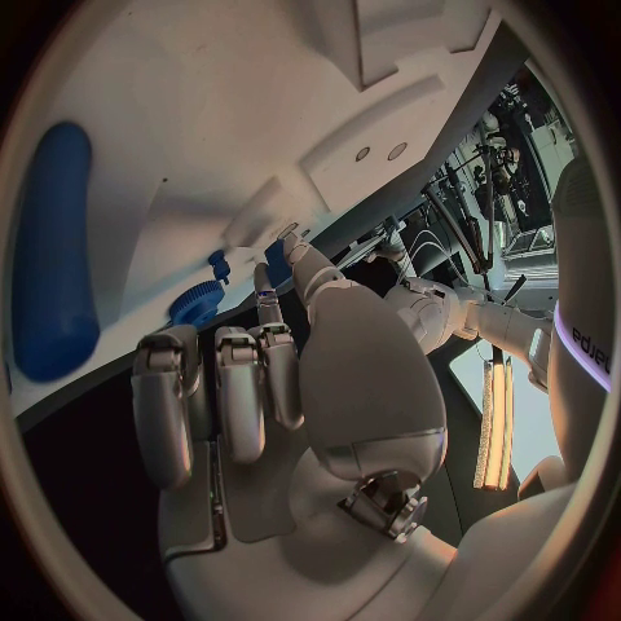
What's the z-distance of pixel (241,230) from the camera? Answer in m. It's roughly 0.108 m from the lens.
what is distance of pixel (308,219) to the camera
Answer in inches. Looks like 6.4 in.
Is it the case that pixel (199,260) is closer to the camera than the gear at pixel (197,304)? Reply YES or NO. YES
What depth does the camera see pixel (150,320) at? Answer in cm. About 12.4 cm from the camera.
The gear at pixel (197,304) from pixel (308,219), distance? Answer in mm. Roughly 128 mm in a straight line.
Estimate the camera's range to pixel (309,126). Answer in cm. Maybe 7.1 cm.
